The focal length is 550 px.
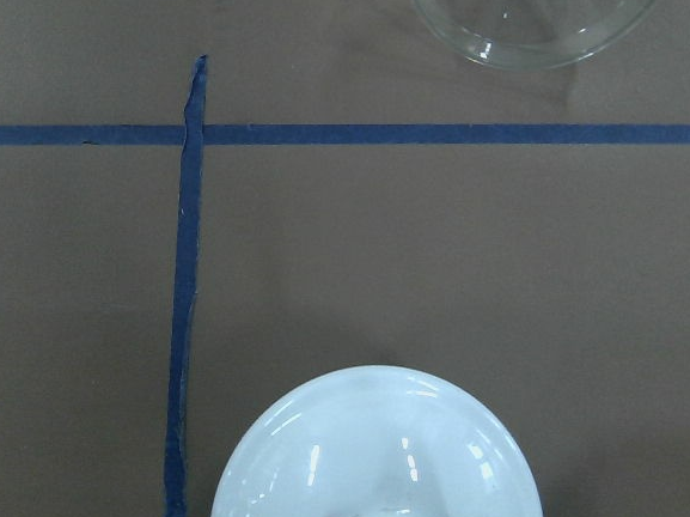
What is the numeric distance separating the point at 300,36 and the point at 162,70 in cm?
6.8

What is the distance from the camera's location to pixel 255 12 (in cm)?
27.2

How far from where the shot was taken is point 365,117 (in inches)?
10.25

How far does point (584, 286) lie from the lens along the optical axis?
243 mm

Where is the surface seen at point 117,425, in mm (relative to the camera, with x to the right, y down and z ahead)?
(-95, 70, 231)

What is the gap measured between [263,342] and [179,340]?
1.41 inches

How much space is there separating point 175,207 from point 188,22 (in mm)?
94

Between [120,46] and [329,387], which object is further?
[120,46]

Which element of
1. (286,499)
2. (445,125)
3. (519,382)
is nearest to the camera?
(286,499)

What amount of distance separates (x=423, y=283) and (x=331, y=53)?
119 mm

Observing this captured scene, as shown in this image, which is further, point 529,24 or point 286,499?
point 529,24

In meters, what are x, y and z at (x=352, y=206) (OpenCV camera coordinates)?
(0.003, -0.023, 0.250)

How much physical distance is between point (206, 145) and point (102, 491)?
0.507 ft

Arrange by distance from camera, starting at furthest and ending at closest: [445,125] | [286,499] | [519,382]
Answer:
[445,125] → [519,382] → [286,499]

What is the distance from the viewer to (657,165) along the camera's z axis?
254mm

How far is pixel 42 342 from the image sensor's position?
0.785ft

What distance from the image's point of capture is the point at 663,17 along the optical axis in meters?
0.27

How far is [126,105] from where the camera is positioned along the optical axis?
0.859 ft

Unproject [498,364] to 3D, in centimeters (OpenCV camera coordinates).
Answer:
(6.5, 4.5, 23.5)

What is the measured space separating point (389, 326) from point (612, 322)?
9.7 cm

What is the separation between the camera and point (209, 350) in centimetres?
23.7

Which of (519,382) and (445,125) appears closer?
(519,382)

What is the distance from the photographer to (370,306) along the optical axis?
0.24 metres
